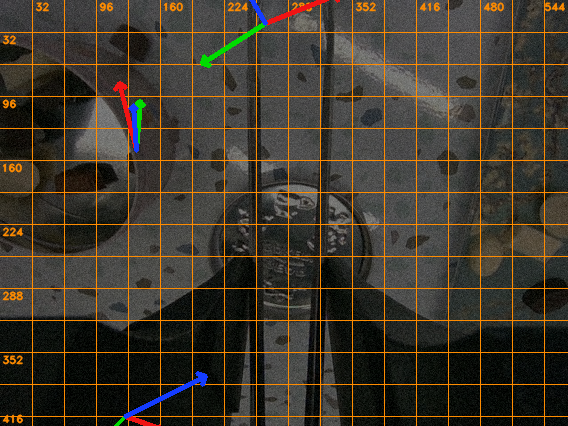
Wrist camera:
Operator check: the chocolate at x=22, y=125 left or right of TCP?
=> left
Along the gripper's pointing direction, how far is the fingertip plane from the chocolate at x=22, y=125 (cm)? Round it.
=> 12
